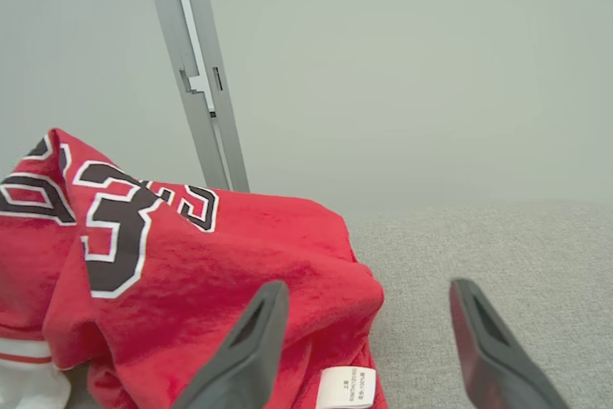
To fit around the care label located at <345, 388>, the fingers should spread 3.0cm.
